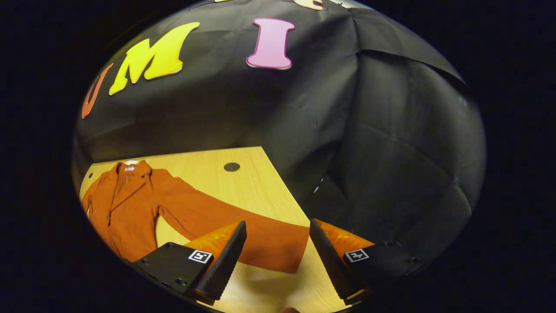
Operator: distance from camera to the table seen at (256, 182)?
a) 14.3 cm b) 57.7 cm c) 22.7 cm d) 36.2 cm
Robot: d) 36.2 cm
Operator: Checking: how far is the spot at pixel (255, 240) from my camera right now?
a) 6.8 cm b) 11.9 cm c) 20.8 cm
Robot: c) 20.8 cm
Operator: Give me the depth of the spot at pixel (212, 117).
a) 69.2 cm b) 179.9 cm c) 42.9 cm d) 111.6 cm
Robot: c) 42.9 cm
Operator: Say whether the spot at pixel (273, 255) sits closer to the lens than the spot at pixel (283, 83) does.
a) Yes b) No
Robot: a) Yes
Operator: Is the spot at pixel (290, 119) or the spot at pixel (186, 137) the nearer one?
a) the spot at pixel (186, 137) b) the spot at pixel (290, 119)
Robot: a) the spot at pixel (186, 137)
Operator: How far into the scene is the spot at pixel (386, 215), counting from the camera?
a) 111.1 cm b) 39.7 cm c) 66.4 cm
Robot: b) 39.7 cm
